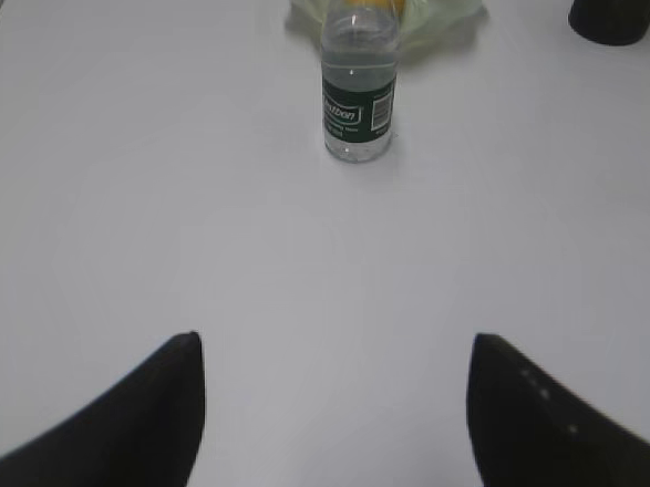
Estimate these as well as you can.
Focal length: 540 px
What is the true 3D distance from the point at <130, 188> to the point at <53, 425>?
[a] 19.2 centimetres [b] 10.4 centimetres
[a] 19.2 centimetres
delta depth the point at <514, 132> vs the point at <467, 453>?
[a] 15.8 centimetres [b] 4.6 centimetres [c] 10.5 centimetres [d] 6.9 centimetres
[a] 15.8 centimetres
hey which is further back, the point at <53, 425> or the point at <152, 62>
[a] the point at <53, 425> [b] the point at <152, 62>
[b] the point at <152, 62>
Which of these two is further from the camera: the point at <538, 374>, the point at <130, 188>?
[a] the point at <538, 374> [b] the point at <130, 188>
[b] the point at <130, 188>
need distance the point at <467, 453> to the point at <152, 62>
[a] 184.9 centimetres [b] 91.9 centimetres [c] 45.7 centimetres [d] 371.9 centimetres
[c] 45.7 centimetres
Taking 60 centimetres as the threshold, is the point at <543, 190> beyond it from the camera?
[a] Yes [b] No
[b] No
